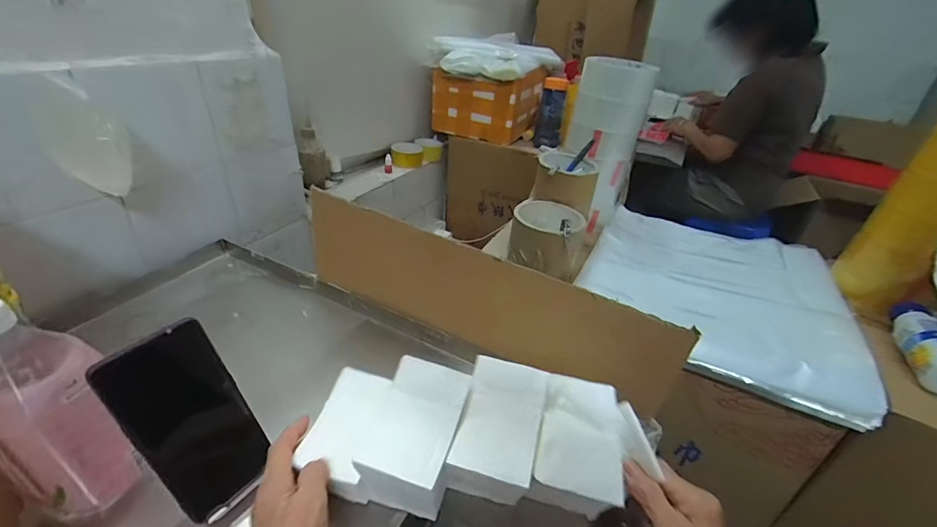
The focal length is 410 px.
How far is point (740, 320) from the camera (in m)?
0.593
